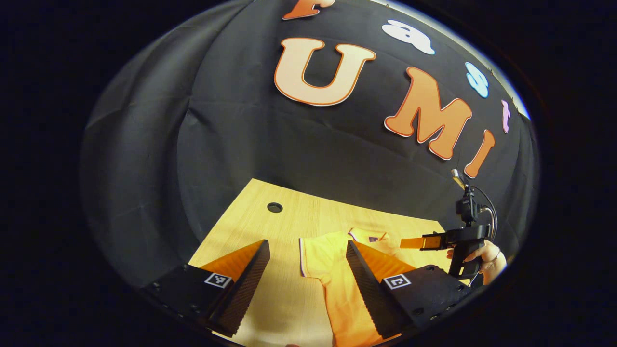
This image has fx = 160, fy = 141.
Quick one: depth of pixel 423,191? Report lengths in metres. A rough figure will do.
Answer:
0.58
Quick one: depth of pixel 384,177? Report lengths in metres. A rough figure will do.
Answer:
0.57
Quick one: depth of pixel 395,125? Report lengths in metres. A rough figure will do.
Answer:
0.45
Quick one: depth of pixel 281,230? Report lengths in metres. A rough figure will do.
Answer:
0.45
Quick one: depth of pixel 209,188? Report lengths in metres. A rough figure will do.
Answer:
0.58
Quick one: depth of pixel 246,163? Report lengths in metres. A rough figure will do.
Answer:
0.60
